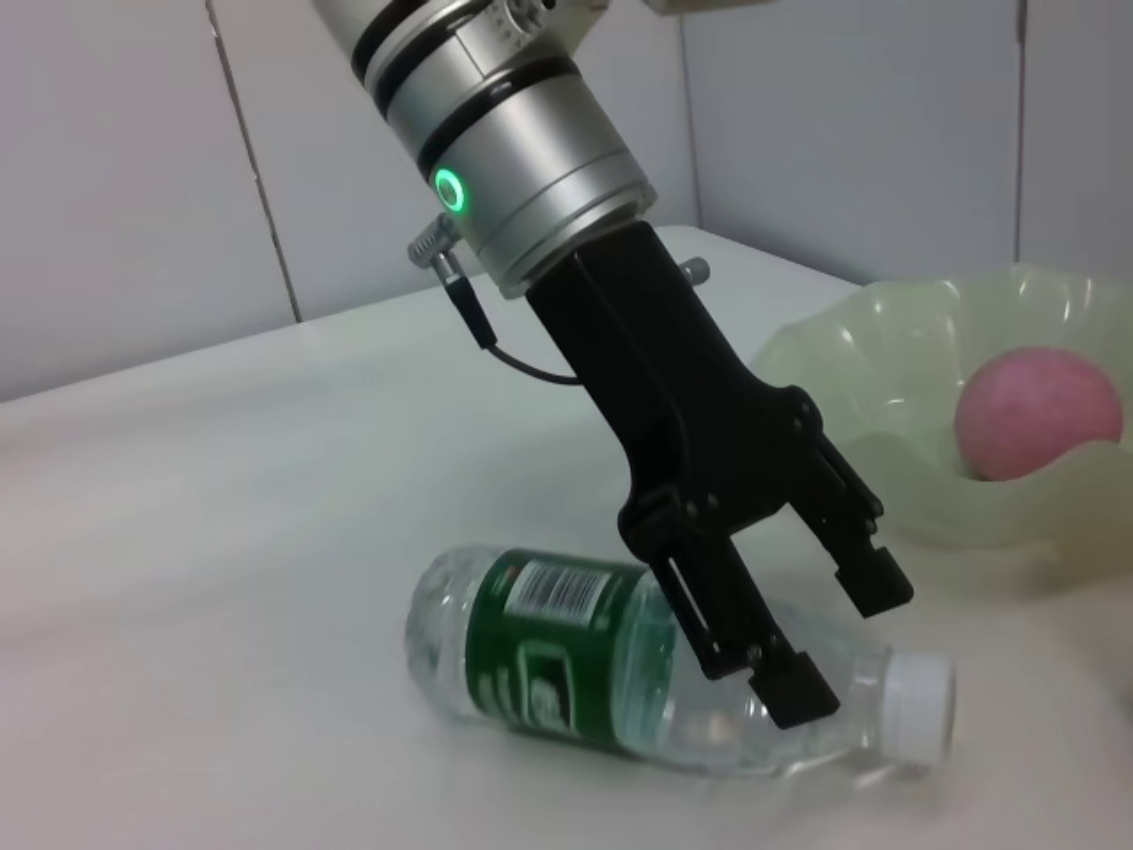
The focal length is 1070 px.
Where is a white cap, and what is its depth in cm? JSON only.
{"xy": [917, 703], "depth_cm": 32.5}
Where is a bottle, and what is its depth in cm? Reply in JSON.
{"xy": [549, 645], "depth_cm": 35.0}
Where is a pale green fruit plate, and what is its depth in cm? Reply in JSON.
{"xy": [882, 362], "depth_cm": 54.9}
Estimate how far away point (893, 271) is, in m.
0.71
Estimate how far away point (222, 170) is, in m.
0.80
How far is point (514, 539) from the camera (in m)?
0.51
